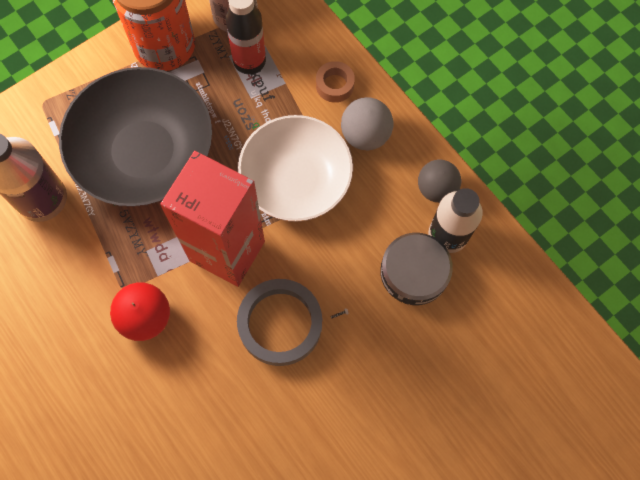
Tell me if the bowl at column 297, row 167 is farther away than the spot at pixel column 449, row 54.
no
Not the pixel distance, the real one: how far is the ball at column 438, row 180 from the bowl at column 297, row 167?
roughly 183 mm
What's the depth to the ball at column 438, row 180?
roughly 966 mm
